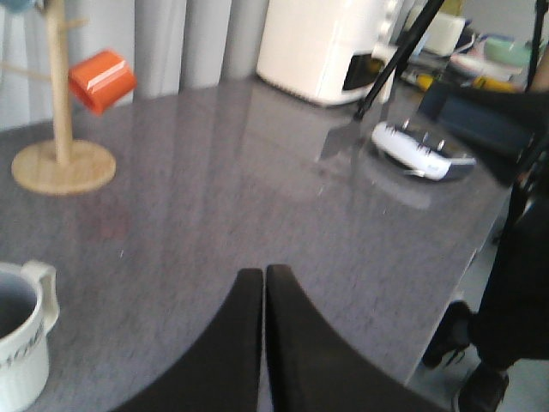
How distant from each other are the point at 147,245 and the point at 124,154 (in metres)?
0.20

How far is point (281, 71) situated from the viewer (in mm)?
1013

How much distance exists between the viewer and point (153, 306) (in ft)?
1.40

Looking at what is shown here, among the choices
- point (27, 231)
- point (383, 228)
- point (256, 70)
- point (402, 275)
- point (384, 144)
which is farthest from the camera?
point (256, 70)

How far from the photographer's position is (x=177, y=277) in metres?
0.46

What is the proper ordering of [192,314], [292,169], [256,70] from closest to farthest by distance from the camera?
[192,314]
[292,169]
[256,70]

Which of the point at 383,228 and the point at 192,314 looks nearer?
the point at 192,314

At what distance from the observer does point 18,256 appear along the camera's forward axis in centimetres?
44.5

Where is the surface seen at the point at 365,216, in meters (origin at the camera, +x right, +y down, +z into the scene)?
(0.138, 0.045, 0.640)

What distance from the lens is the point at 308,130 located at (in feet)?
2.80

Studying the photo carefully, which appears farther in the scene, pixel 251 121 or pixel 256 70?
pixel 256 70

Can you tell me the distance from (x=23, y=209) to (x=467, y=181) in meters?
0.74

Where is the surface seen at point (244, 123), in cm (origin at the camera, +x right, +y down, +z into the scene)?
(-5.9, -12.4, 81.5)

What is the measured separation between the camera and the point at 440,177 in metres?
0.77

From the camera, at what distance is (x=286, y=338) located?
77mm

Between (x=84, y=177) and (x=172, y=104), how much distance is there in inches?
11.85

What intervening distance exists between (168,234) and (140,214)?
5.1 centimetres

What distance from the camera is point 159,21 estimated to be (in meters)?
0.76

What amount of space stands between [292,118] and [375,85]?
0.774ft

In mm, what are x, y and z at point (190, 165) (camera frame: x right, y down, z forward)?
(-130, -34, 650)

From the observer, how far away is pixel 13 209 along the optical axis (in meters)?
0.50

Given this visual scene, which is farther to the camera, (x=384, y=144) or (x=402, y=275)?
(x=384, y=144)

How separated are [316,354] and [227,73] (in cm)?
98.1
